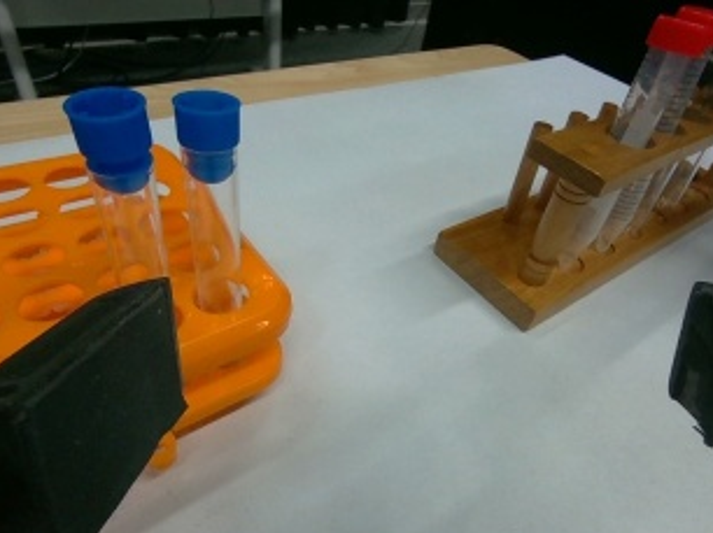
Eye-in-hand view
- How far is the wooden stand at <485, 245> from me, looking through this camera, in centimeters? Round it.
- Looks like 26 centimeters.
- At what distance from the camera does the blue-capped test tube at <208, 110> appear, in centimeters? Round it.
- Depth: 12 centimeters.
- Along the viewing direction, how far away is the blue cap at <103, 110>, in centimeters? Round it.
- It's about 11 centimeters away.
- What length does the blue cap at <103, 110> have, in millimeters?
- Around 23 millimeters long.
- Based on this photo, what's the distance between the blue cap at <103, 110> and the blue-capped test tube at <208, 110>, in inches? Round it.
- roughly 1 inch
